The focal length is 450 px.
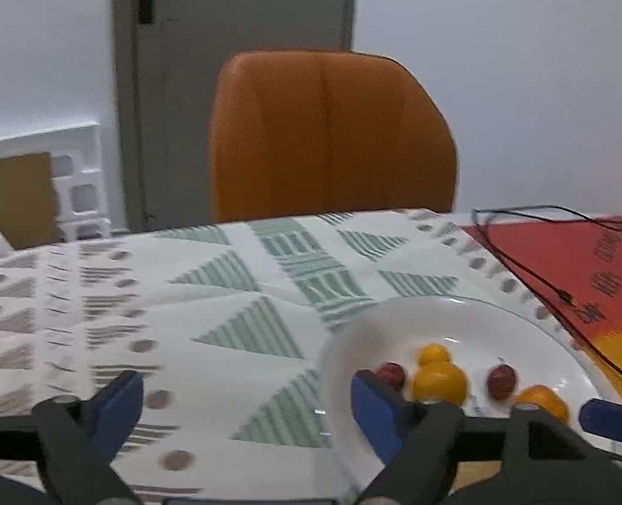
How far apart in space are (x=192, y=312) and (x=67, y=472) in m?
0.285

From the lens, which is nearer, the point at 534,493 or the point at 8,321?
the point at 534,493

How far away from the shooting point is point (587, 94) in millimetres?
779

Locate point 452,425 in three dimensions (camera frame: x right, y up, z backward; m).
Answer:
(0.032, -0.037, -0.090)

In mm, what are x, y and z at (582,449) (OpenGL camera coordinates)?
(59, -40, -76)

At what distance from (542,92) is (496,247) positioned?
61.3 cm

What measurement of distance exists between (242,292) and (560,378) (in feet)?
0.872

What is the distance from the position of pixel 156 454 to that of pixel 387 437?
173mm

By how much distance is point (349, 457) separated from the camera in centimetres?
21.4

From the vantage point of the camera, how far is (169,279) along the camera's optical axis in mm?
377

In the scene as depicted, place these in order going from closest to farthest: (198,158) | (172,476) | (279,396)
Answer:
1. (172,476)
2. (279,396)
3. (198,158)

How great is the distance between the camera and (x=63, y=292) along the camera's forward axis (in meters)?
0.346

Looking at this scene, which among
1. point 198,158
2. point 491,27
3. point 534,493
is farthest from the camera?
point 198,158

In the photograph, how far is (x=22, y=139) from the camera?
1.296m

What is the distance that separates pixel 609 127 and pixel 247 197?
74.1cm

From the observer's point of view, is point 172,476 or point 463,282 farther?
point 463,282

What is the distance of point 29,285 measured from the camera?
0.348 meters

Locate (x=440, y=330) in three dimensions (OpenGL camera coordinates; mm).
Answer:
(99, -58, -328)

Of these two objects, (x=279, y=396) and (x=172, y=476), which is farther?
(x=279, y=396)

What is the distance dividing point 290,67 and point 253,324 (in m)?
0.518

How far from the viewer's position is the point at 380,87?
2.533 ft

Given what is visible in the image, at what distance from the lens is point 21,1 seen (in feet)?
3.566

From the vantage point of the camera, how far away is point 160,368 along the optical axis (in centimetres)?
28.3
